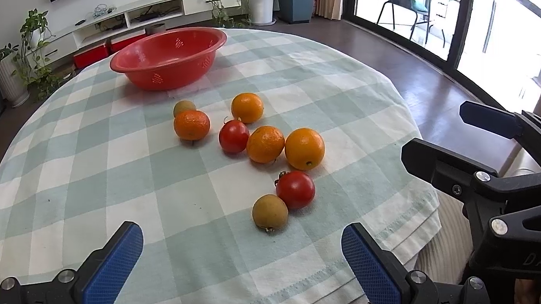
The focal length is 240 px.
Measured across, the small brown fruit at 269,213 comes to 2.7 cm.
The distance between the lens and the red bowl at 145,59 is 41.1 cm.
